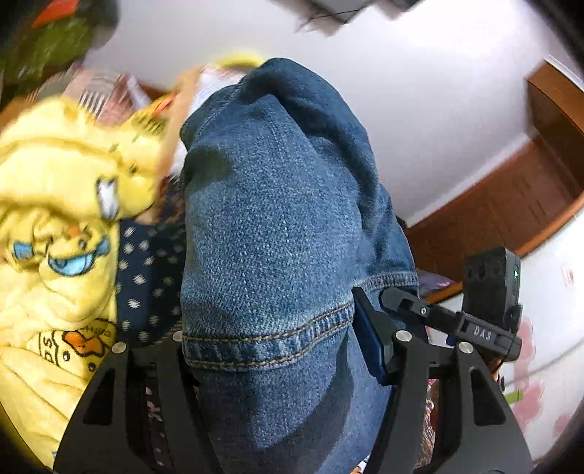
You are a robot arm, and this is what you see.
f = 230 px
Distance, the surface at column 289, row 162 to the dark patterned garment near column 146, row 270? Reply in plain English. The distance from the surface at column 289, row 162 to the dark patterned garment near column 146, row 270 is 0.219 m.
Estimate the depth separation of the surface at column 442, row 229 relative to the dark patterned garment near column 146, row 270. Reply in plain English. The range offset of the surface at column 442, row 229 beyond the dark patterned garment near column 146, row 270 is 1.677 m.
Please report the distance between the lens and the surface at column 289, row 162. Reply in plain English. The distance between the lens and the surface at column 289, row 162 is 0.086 m.
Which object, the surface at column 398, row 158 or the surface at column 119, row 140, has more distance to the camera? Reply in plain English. Of the surface at column 398, row 158 and the surface at column 119, row 140, the more distant from the viewpoint is the surface at column 398, row 158.
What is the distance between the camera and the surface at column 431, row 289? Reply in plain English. In camera coordinates, the surface at column 431, row 289 has a depth of 1.525 m.
